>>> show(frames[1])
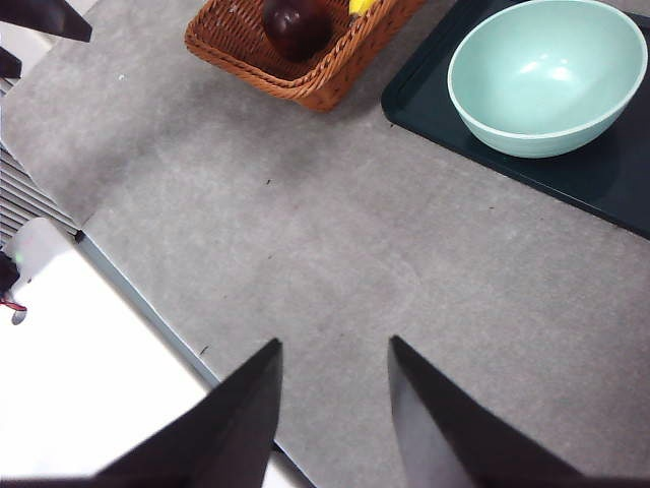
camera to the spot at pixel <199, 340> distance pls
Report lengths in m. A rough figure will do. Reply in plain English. From the viewpoint of this photo, the spot at pixel <199, 340> is 0.37 meters away.
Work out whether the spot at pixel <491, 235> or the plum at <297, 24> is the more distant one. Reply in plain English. Checking the spot at pixel <491, 235> against the plum at <297, 24>, the farther from the camera turns out to be the plum at <297, 24>.
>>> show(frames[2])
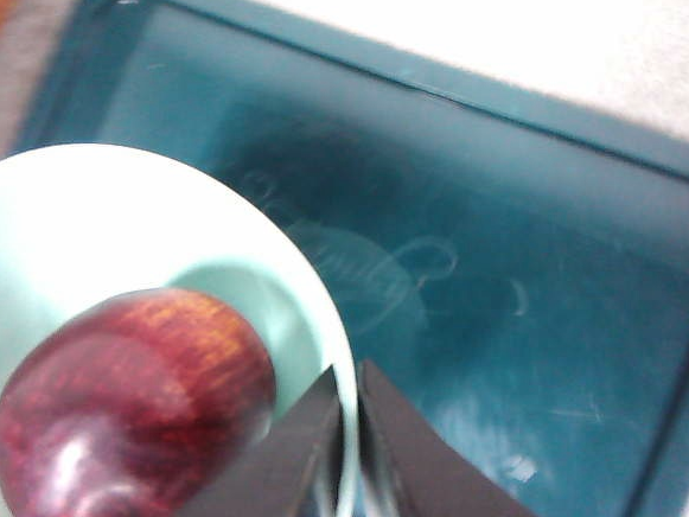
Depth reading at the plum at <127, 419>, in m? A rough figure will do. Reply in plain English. Measured from the camera, the plum at <127, 419> is 0.11 meters away.
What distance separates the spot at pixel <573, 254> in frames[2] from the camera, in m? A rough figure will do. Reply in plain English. The z-distance from the camera to the spot at pixel <573, 254> in frames[2] is 0.17 meters.
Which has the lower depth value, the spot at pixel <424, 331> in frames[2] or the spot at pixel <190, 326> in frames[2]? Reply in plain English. The spot at pixel <424, 331> in frames[2] and the spot at pixel <190, 326> in frames[2] differ in depth, and the closer of them is the spot at pixel <190, 326> in frames[2].
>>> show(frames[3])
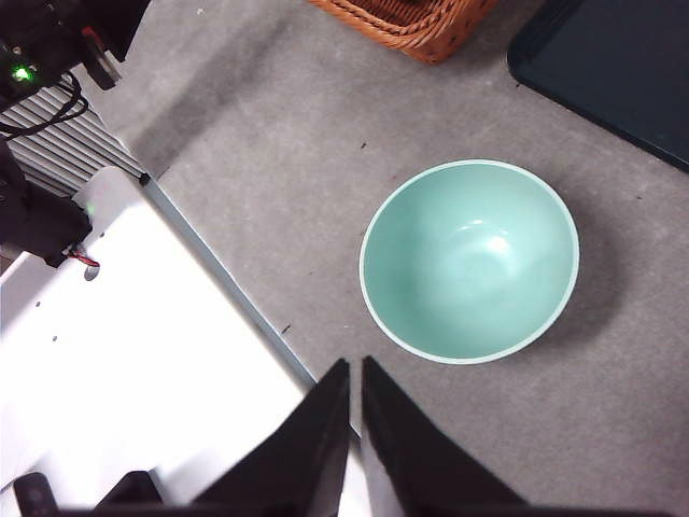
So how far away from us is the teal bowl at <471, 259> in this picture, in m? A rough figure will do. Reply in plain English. The teal bowl at <471, 259> appears at a camera distance of 0.32 meters.
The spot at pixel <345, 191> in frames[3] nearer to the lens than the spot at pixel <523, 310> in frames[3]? No
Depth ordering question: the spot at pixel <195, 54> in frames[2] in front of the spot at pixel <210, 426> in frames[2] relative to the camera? No
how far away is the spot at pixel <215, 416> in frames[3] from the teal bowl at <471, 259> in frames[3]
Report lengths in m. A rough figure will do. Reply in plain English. Measured in 3D, the distance from the teal bowl at <471, 259> in frames[3] to the spot at pixel <215, 416> in frames[3] is 0.22 meters.
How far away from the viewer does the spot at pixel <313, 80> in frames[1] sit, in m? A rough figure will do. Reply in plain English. The spot at pixel <313, 80> in frames[1] is at a depth of 0.37 meters.
